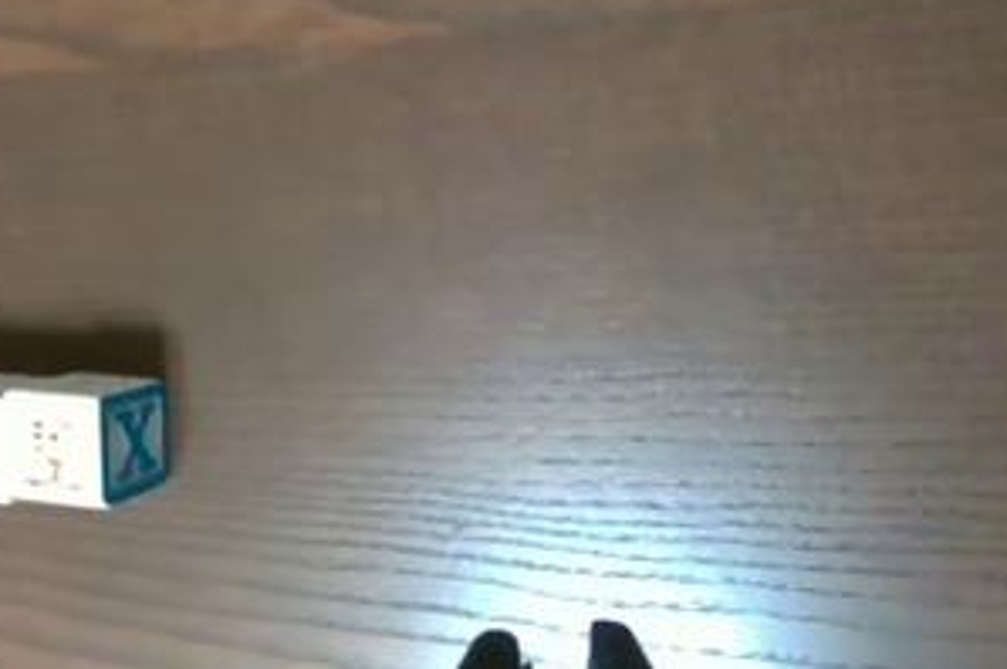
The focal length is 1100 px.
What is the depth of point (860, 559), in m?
0.26
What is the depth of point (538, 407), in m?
0.28
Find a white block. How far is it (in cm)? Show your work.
Location: (89, 420)
Endpoints: (18, 442), (167, 442)
Span in the image = 167 - 18 = 149 px
True span ≈ 3.8 cm
Depth = focal length × true span / span in the image = 1100 × 3.8 / 149 = 28.1 cm
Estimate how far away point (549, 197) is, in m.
0.27
